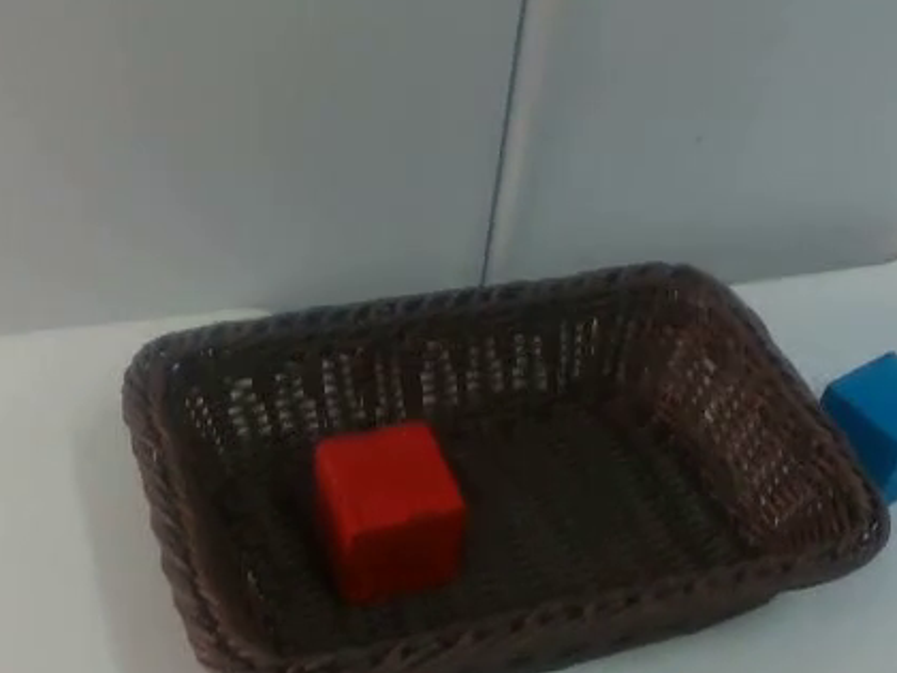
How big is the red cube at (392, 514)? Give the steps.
True span: about 6.9 cm
Opposite edges: (372, 431), (412, 591)
Span in the image = sqrt((412 - 372)^2 + (591 - 431)^2) = 165 px
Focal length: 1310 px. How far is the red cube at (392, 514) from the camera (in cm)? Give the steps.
Depth = focal length * true span / span in the image = 1310 * 6.9 / 165 = 54.8 cm
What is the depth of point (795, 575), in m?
0.525
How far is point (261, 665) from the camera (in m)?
0.458
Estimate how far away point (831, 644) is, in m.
0.588
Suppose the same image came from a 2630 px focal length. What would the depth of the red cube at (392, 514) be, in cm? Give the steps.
Depth = focal length * true span / span in the image = 2630 * 6.9 / 165 = 110.0 cm
